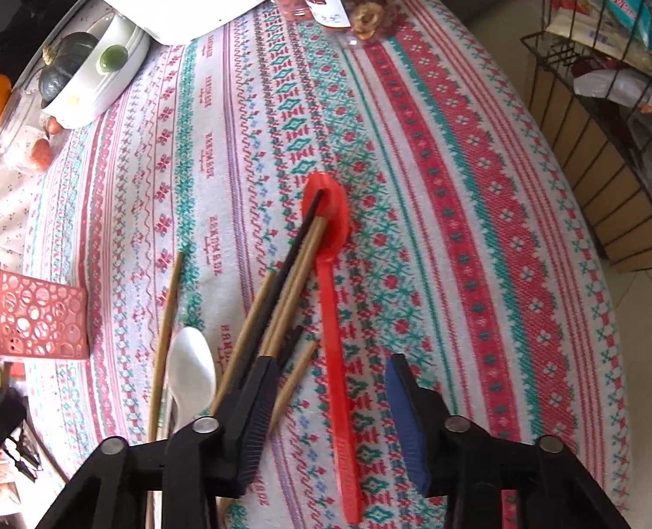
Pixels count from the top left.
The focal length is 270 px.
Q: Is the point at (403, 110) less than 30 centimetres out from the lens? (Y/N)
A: Y
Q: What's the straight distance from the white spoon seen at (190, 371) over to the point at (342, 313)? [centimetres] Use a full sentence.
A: Measured point to point, the white spoon seen at (190, 371) and the point at (342, 313) are 10.7 centimetres apart.
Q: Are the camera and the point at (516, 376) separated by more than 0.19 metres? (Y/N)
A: N
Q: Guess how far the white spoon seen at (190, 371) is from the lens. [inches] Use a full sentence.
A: From where the picture was taken, the white spoon seen at (190, 371) is about 7.2 inches away.
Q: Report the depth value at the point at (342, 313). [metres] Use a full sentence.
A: The z-distance from the camera to the point at (342, 313) is 0.159 metres.
